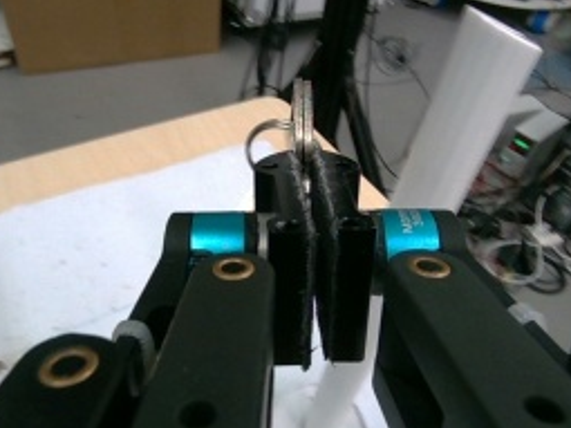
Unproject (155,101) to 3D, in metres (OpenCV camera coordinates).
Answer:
(-0.448, -0.385, 1.662)

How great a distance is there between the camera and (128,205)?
0.414m

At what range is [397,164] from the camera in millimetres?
1625

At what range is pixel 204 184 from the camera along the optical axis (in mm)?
444

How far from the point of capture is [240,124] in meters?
0.532

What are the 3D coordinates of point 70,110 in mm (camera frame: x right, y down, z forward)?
(-709, -339, 1574)

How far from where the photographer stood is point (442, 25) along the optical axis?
2447 millimetres

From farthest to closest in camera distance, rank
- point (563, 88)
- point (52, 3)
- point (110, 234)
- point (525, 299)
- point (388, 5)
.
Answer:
point (388, 5) > point (563, 88) > point (52, 3) > point (525, 299) > point (110, 234)

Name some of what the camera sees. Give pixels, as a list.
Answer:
- key (303, 122)

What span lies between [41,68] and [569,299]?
5.935 feet

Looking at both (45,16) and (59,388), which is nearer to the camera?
(59,388)

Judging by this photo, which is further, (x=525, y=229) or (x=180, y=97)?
(x=180, y=97)

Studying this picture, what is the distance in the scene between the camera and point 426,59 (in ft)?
7.130

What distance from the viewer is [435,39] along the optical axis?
2.329m

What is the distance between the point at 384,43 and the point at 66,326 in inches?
85.86

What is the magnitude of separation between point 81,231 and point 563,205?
4.491 feet

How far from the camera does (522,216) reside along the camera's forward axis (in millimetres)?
1439

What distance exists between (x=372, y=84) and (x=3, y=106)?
1350 millimetres
